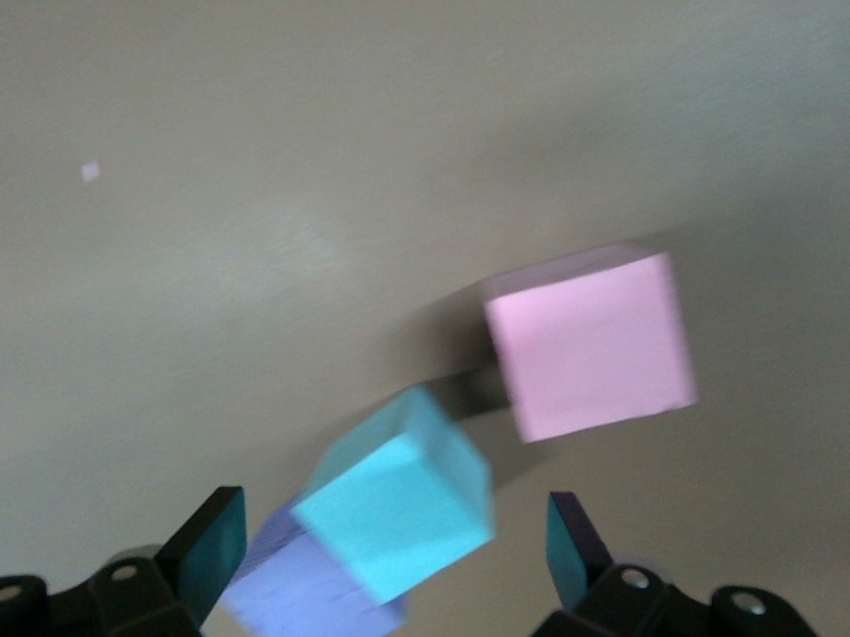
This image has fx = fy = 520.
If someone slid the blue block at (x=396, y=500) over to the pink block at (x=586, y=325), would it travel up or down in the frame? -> up
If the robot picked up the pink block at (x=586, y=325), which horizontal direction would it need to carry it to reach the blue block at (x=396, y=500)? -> left
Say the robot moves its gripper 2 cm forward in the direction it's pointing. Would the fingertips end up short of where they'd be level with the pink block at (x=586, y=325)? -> yes
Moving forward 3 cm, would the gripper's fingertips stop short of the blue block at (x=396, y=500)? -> yes
